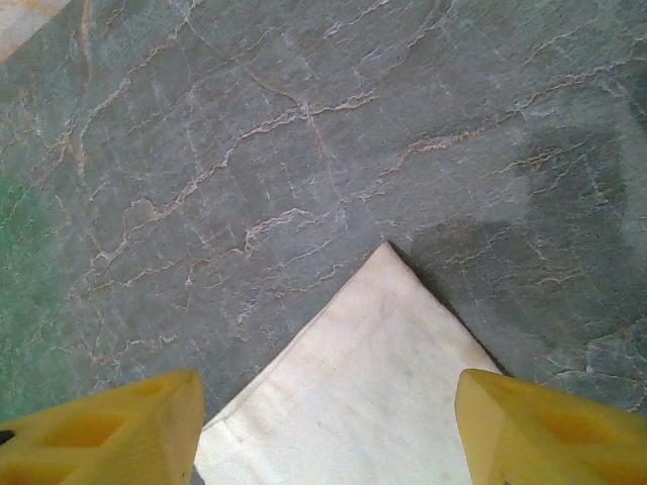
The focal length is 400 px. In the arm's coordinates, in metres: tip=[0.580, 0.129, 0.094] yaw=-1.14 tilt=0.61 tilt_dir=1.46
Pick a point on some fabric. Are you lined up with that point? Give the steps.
Fabric: pixel (351, 406)
Going straight down, the gripper lands at: (417, 310)
Error right in the image: about -0.029 m
Error up in the image: about -0.049 m
Image right, in the arm's axes = (cos(yaw), sin(yaw)) = (cos(-1.14), sin(-1.14)) = (0.418, -0.909)
Image up, in the arm's axes = (-sin(yaw), cos(yaw)) = (0.909, 0.418)
Move = error right * image right + error up * image up = -0.029 * (0.418, -0.909) + (-0.049) * (0.909, 0.418) = (-0.057, 0.006) m
Goal = tip + move = (0.580, 0.129) + (-0.057, 0.006) = (0.523, 0.135) m
Length of the move = sqrt((-0.057)^2 + 0.006^2) = 0.057 m
Lined up (within 0.02 m)? 0.057 >= 0.02, so no
